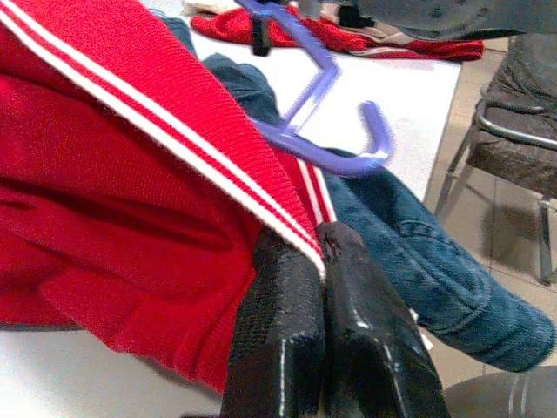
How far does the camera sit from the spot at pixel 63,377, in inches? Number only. 6.4
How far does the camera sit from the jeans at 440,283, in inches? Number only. 6.4
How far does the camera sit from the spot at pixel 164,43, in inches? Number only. 3.5
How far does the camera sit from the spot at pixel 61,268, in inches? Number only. 6.2
